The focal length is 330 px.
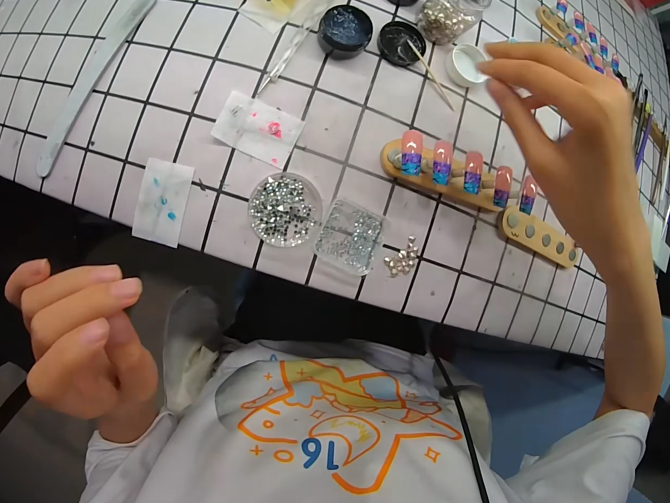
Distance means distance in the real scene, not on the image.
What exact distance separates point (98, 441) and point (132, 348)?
0.856 ft

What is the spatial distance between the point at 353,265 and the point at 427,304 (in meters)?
0.070

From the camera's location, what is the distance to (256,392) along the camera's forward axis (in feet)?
1.001

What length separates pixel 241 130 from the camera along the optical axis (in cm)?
21.4

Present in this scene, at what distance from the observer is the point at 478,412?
478mm

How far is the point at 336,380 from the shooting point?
1.105 ft

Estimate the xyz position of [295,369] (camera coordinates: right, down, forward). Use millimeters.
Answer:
(-42, 128, 343)

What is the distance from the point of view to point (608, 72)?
8.97 inches

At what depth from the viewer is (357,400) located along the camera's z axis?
33.1cm

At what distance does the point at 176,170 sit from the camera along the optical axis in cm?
20.8

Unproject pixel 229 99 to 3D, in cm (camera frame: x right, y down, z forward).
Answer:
(-7.3, -10.6, 20.7)

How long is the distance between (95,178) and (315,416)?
27.4 cm

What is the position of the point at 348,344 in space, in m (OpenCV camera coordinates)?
(0.021, 0.136, 0.479)

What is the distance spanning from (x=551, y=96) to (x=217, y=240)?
21.8 cm

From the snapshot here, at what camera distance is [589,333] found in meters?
0.313

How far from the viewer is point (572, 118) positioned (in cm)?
10.8
